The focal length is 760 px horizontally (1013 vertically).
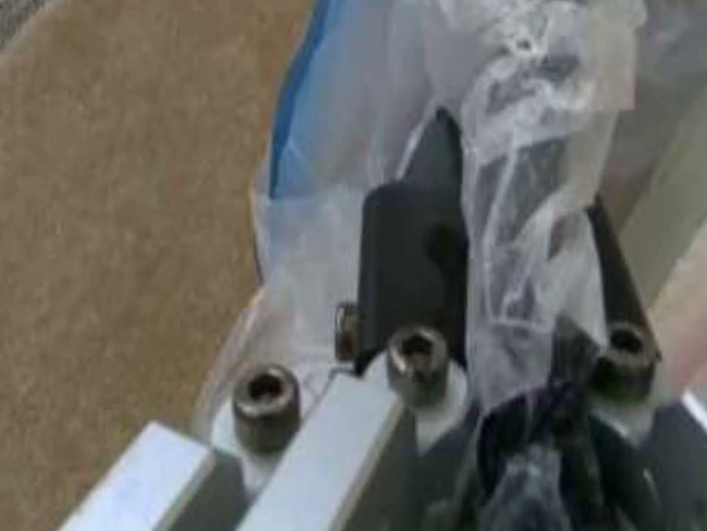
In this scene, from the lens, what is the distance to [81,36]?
1.519 ft

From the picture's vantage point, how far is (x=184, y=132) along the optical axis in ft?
1.489

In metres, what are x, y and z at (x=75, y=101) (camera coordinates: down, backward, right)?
(-0.073, -0.449, -0.163)

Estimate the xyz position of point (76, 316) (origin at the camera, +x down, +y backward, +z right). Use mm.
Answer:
(19, -410, -145)

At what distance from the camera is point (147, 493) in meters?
0.078

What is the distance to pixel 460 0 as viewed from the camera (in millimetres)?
110

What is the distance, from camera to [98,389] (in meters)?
0.400

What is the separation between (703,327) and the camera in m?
0.145

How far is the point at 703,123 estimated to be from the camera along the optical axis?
143mm

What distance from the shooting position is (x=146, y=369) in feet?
1.335

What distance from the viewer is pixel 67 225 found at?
42.5 cm
